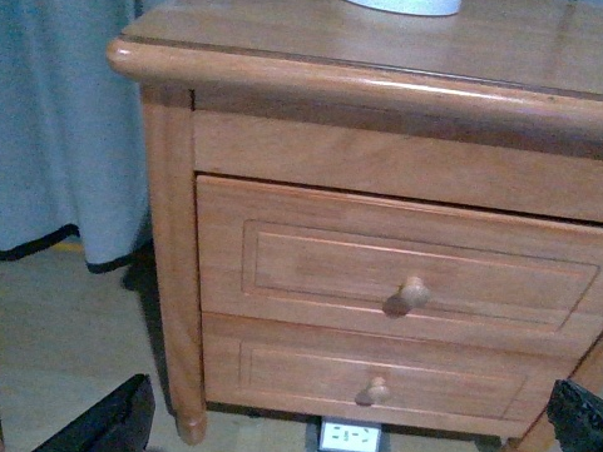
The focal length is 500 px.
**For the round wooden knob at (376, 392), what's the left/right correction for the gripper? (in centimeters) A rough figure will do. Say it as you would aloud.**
right: six centimetres

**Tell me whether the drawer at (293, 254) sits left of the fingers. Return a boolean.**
true

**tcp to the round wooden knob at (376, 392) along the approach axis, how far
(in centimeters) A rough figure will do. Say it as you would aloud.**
thirty-one centimetres

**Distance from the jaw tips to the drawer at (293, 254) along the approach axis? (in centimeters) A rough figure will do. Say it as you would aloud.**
twenty-nine centimetres

